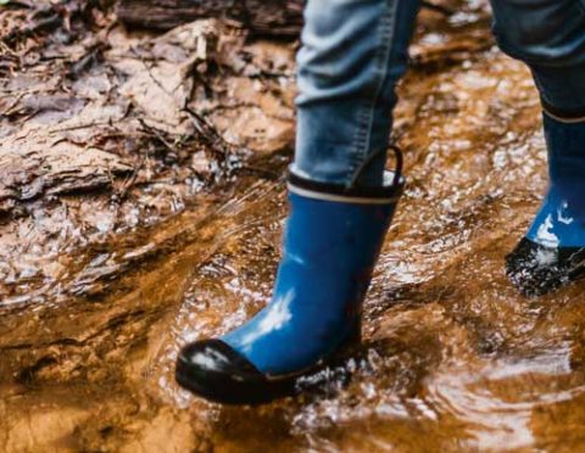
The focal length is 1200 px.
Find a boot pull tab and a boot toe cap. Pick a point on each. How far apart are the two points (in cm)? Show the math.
Boot pull tab: pixel (372, 160), depth ~ 90.9 cm
Boot toe cap: pixel (224, 375), depth ~ 93.0 cm
Offset across the image ~ 20.0 cm
Depth offset = 93.0 - 90.9 = 2.1 cm
Straight-line distance = sqrt(offset across the image**2 + depth offset**2) = sqrt(20.0**2 + 2.1**2) = 20.1 cm
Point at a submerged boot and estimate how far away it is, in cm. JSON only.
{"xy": [301, 296], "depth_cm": 95.3}
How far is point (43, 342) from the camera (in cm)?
108.2
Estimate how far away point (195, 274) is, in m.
1.167
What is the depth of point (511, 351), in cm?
100.5
